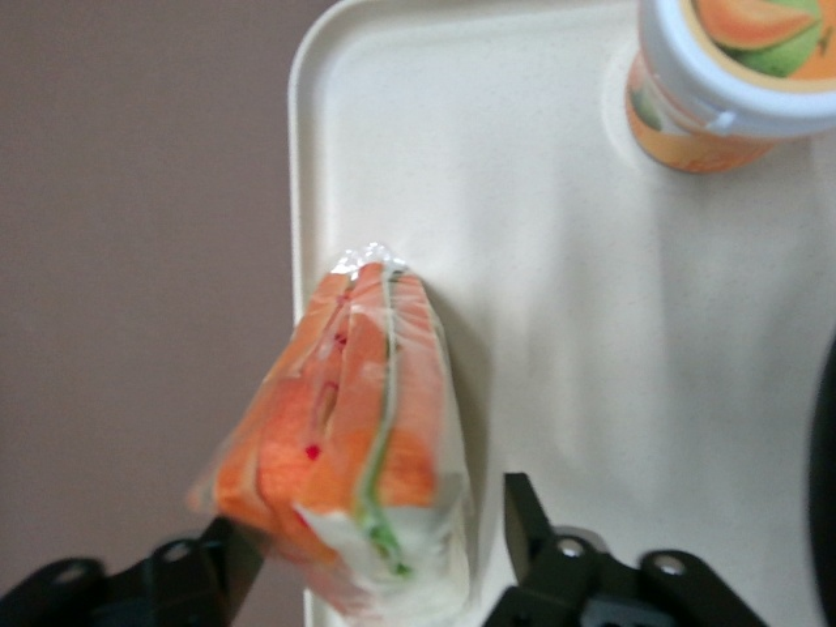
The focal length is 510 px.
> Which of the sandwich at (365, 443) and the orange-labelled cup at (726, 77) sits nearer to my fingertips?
sandwich
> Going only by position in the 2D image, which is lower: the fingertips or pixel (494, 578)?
pixel (494, 578)
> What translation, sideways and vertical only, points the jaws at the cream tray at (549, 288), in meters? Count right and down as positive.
(0.055, -0.059)
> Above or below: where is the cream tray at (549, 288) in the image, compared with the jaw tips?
above
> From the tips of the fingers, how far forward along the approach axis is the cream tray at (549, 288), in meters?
0.034
